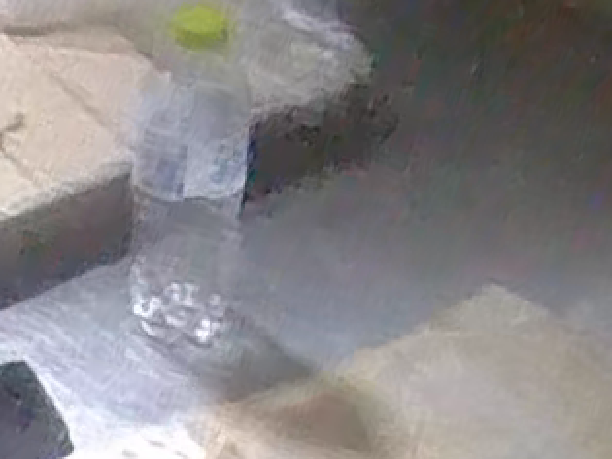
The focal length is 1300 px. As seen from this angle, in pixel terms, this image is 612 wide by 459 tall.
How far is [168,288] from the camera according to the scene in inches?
34.99

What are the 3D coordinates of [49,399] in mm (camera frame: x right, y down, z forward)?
(-162, 107, 805)

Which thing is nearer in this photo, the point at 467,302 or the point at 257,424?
the point at 257,424

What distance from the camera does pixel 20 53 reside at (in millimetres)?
1124

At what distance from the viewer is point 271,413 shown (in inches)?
32.46

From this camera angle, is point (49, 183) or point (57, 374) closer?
point (57, 374)

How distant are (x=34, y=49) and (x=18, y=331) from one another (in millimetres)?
347

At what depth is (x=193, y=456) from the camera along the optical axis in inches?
31.03

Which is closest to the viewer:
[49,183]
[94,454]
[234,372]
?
[94,454]

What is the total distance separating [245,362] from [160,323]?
66 millimetres

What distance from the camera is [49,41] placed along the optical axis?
111.8 centimetres

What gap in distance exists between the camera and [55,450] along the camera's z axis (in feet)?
2.54

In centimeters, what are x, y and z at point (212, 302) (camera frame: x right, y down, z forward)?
(-6.4, 5.0, 88.6)

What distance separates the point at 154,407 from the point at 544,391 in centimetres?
25.6

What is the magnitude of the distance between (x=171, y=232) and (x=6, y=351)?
14.2 cm

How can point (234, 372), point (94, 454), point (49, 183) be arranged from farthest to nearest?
point (49, 183), point (234, 372), point (94, 454)

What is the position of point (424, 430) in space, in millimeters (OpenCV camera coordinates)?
(74, 127, 821)

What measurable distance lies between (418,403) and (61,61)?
45.2 cm

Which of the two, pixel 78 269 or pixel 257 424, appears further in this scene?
pixel 78 269

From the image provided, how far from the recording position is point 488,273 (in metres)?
0.94

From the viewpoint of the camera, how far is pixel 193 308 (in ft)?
2.90

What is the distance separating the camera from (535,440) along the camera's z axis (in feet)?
2.70

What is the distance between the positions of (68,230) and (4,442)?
196mm
